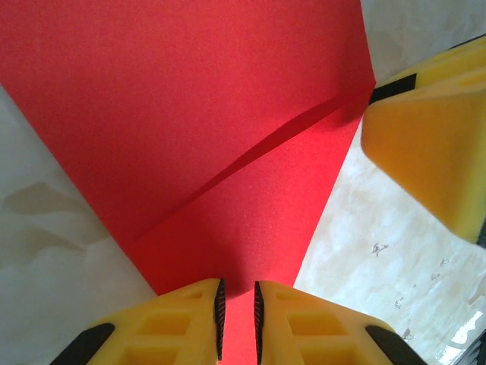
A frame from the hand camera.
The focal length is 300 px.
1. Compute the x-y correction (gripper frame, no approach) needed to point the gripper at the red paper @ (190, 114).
Left by 1.4 centimetres / up by 5.4 centimetres
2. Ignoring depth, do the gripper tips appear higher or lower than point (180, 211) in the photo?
Lower
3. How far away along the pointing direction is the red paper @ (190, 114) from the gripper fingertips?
Approx. 1.0 centimetres
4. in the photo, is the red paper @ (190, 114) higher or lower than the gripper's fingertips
Higher
